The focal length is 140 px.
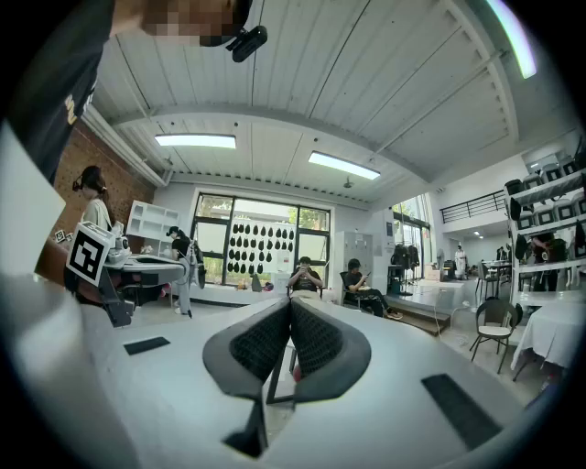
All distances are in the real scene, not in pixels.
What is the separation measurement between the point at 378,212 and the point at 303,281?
10.841ft

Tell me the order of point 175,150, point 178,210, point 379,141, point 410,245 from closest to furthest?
point 379,141 < point 175,150 < point 178,210 < point 410,245

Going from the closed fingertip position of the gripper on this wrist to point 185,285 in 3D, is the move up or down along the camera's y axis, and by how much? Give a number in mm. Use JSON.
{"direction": "down", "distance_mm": 900}

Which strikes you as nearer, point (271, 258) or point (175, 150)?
point (175, 150)

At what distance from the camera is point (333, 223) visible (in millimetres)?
3557

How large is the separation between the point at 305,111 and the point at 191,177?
2949mm

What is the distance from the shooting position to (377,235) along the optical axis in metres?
3.58

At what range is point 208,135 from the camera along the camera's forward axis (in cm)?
134.9

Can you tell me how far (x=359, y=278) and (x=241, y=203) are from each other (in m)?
3.20

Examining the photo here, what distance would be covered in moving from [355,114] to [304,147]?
909mm

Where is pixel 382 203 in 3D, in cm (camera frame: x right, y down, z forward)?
(238.5, -72.3, 327.4)

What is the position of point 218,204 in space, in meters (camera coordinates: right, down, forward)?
(-1.889, -0.665, 3.226)

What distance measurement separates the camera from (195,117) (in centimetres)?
119.0

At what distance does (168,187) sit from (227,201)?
1.63m

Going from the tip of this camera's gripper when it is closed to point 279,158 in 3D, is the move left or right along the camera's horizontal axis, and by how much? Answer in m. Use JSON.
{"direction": "left", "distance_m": 0.229}

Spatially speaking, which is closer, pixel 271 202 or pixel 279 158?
pixel 279 158

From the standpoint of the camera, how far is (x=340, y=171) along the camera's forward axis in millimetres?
2513

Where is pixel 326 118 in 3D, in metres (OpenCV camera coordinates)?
(0.423, -1.417, 1.433)

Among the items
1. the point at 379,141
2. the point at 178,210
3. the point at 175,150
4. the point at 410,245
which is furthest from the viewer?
the point at 410,245

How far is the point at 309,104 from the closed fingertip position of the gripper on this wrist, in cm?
192.1

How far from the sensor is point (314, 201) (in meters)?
3.50

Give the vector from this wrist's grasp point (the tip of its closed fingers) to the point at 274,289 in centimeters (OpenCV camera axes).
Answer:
(-38.5, 117.2, 265.7)

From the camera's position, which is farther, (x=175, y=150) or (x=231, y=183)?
(x=231, y=183)

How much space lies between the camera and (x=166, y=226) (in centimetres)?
228.7

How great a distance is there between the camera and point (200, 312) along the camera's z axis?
2.06 metres

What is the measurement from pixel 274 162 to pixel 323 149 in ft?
3.10

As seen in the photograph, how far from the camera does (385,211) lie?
4.02 meters
